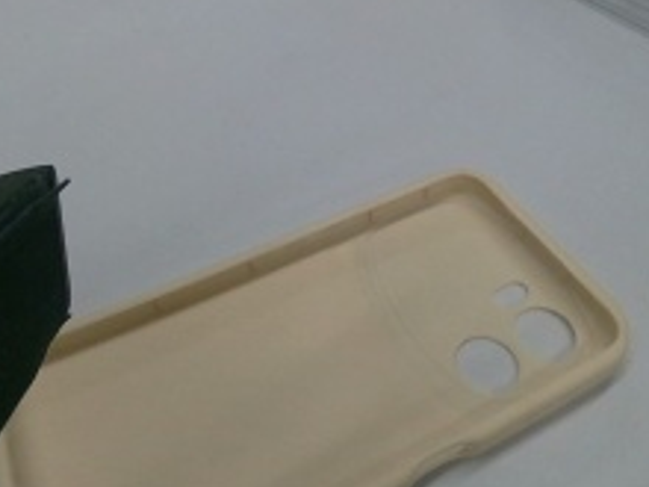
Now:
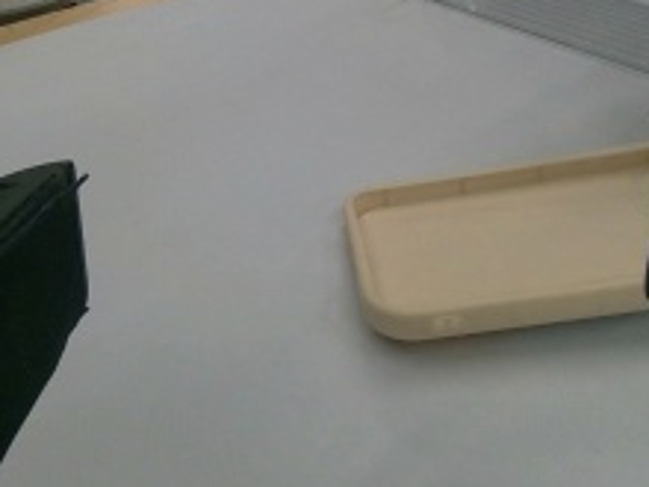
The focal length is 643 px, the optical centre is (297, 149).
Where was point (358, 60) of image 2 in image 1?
[392, 38]
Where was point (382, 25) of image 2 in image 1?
out of view
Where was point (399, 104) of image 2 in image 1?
[445, 116]
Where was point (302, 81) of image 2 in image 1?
[320, 67]
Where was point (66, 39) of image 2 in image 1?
out of view
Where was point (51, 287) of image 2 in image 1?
on the gripper
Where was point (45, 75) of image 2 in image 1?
out of view
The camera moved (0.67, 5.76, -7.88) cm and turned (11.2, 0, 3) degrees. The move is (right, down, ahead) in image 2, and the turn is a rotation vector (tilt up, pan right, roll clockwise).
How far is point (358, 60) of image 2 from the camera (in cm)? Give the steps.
In image 1: (392, 38)
Lens distortion: small
Corrected for the turn = (392, 38) rotated by (-11.2, 0, -3) degrees = (388, 160)
Parallax in y = 160 − 60 = 100 px
Pixels from centre = 160 − 149 = 11 px
Depth = (focal length × move down − pixels from centre × move ahead) / parallax = (643 × 5.76 − 11 × (-7.88)) / 100 = (3703.68 − (-86.68)) / 100 = 3790.36 / 100 = 37.9 cm
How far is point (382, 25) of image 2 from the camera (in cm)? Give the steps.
In image 1: out of view, so can't triangulate
Depth by eye ≈ 42.5 cm
